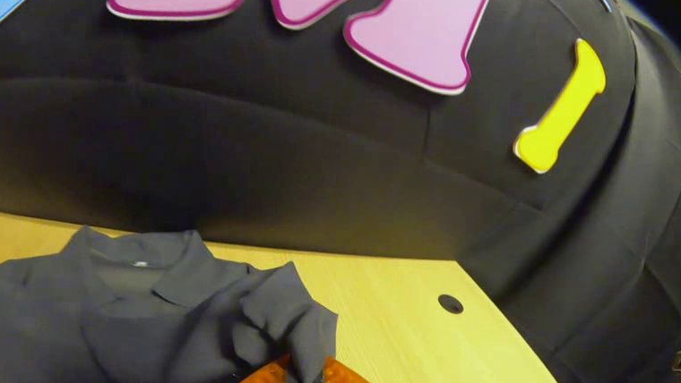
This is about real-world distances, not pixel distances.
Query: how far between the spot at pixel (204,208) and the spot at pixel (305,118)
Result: My estimate is 17.4 cm.
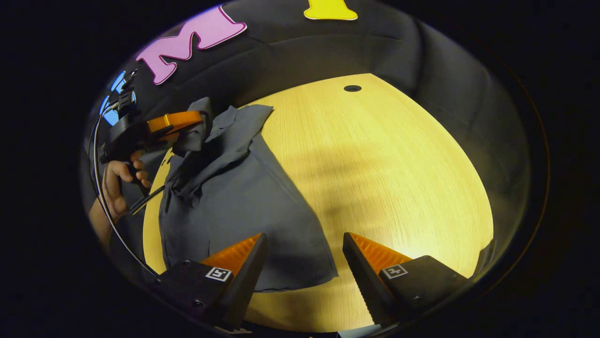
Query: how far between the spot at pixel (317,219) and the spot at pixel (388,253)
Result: My estimate is 12.8 cm.
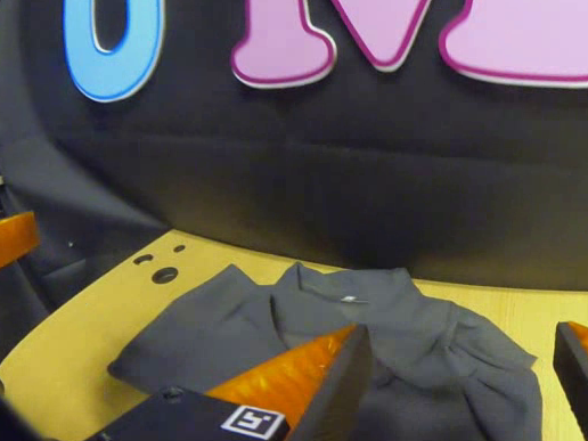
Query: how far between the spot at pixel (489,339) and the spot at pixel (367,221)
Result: My estimate is 21.5 cm.
